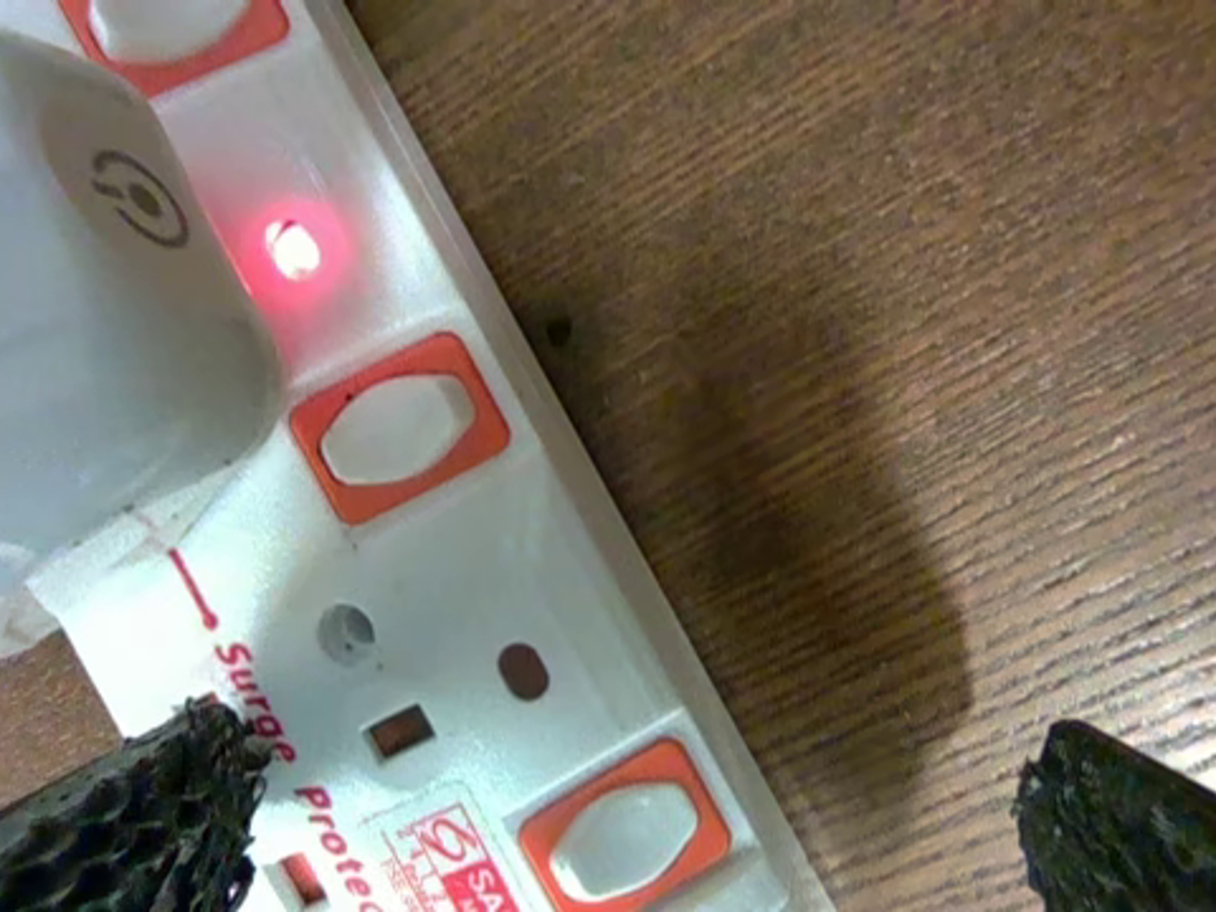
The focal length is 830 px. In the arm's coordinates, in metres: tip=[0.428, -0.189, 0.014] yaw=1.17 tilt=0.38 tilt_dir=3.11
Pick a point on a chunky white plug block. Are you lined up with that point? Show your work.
Chunky white plug block: pixel (24, 305)
Spot straight below the gripper: (648, 750)
Error right in the image: about -0.045 m
Error up in the image: about 0.048 m
Image right, in the arm's axes = (cos(yaw), sin(yaw)) = (cos(1.17), sin(1.17)) = (0.390, 0.921)
Image up, in the arm's axes = (-sin(yaw), cos(yaw)) = (-0.921, 0.390)
Move = error right * image right + error up * image up = -0.045 * (0.390, 0.921) + 0.048 * (-0.921, 0.390) = (-0.062, -0.023) m
Target = tip + move = (0.428, -0.189) + (-0.062, -0.023) = (0.366, -0.212) m
Distance to move = sqrt((-0.062)^2 + (-0.023)^2) = 0.066 m
Lined up (within 0.02 m)? 0.066 >= 0.02, so no
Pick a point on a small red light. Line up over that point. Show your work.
Small red light: pixel (295, 252)
Spot straight below the gripper: (648, 750)
Error right in the image: about -0.041 m
Error up in the image: about 0.058 m
Image right, in the arm's axes = (cos(yaw), sin(yaw)) = (cos(1.17), sin(1.17)) = (0.390, 0.921)
Image up, in the arm's axes = (-sin(yaw), cos(yaw)) = (-0.921, 0.390)
Move = error right * image right + error up * image up = -0.041 * (0.390, 0.921) + 0.058 * (-0.921, 0.390) = (-0.069, -0.015) m
Target = tip + move = (0.428, -0.189) + (-0.069, -0.015) = (0.359, -0.204) m
Distance to move = sqrt((-0.069)^2 + (-0.015)^2) = 0.071 m
Lined up before the move (within 0.02 m)? 0.071 >= 0.02, so no
